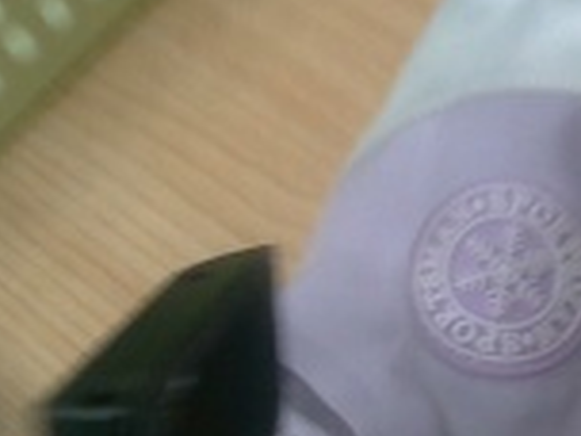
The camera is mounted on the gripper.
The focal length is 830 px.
The 3D distance between the surface at <372, 109> and the surface at <250, 124> comes to 0.038 m.
The 3D distance between the surface at <261, 24> and the surface at <395, 219> comes to 0.165 m.
The 3D distance between the surface at <43, 43> and the surface at <510, 319> comes to 0.214 m.
Looking through the camera, the surface at <372, 109> is about 0.246 m away.
The z-distance from the camera to the surface at <261, 24> is 0.283 m.
